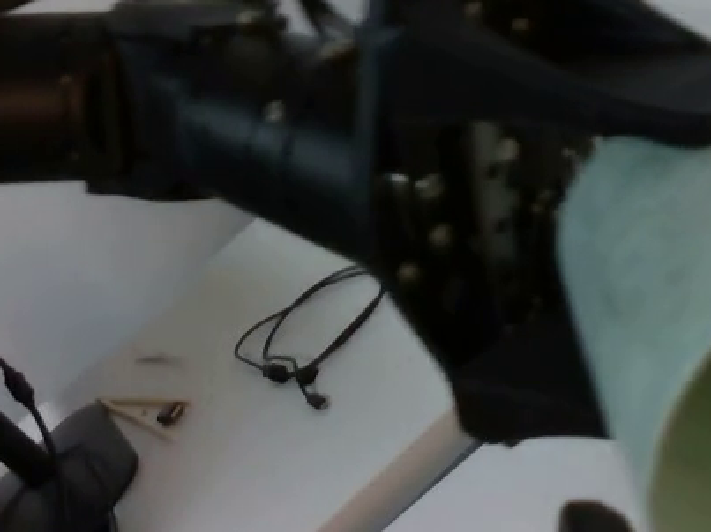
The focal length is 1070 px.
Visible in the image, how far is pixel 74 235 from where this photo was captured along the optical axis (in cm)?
119.3

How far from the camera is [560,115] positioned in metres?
0.207

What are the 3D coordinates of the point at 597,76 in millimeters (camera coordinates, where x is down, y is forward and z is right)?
(-38, 214, 48)

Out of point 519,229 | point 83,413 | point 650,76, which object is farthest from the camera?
point 83,413

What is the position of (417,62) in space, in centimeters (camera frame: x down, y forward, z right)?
(-4.3, 22.7, 1.3)

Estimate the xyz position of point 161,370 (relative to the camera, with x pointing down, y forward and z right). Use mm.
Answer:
(105, 1078, -194)

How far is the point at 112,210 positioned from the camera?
3.929ft

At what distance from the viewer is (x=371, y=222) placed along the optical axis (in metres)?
0.255

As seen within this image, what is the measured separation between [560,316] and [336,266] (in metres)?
0.743

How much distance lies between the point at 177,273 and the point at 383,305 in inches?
16.96

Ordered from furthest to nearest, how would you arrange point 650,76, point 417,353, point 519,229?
point 417,353
point 519,229
point 650,76

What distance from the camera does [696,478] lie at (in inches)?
6.74

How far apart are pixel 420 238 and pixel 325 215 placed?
3.1cm

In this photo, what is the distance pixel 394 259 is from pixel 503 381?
3.9cm

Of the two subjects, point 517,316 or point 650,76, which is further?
point 517,316

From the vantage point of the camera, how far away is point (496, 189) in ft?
0.825

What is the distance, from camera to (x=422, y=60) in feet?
0.743

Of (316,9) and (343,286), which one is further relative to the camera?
(343,286)

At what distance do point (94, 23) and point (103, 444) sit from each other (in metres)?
0.664

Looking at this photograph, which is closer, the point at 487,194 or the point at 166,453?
the point at 487,194

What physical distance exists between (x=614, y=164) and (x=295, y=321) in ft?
2.540

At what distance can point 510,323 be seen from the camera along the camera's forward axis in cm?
26.9

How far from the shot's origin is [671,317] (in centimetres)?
15.2
